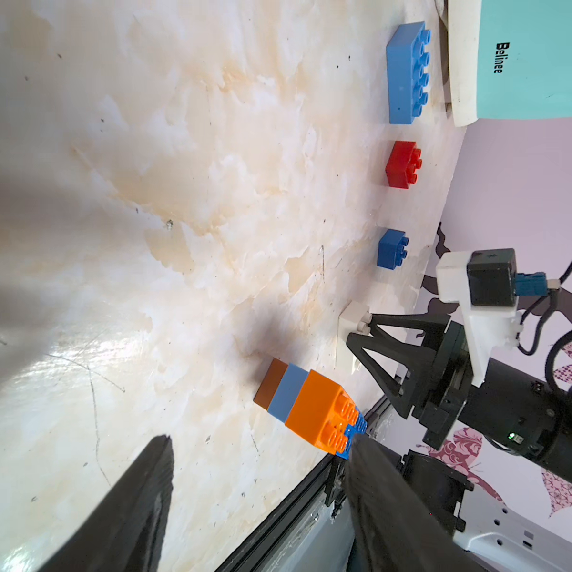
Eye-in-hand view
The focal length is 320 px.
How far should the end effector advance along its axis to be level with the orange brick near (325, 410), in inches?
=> 2.1in
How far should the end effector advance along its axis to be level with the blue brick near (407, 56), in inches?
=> 8.8in
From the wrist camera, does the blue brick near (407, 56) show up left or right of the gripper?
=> right
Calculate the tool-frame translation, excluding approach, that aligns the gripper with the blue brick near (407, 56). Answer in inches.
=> 4.5in to the right, 4.6in up
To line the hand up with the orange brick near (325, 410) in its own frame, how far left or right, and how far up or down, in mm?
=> 35mm to the right, 42mm down
